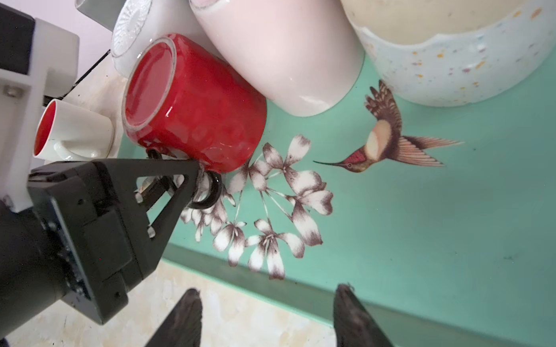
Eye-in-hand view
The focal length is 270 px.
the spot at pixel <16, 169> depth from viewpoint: 13 cm
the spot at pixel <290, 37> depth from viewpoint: 14 cm
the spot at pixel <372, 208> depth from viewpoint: 17 cm
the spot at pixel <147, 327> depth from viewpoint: 28 cm
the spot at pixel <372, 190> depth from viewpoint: 17 cm
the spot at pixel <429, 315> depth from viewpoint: 15 cm
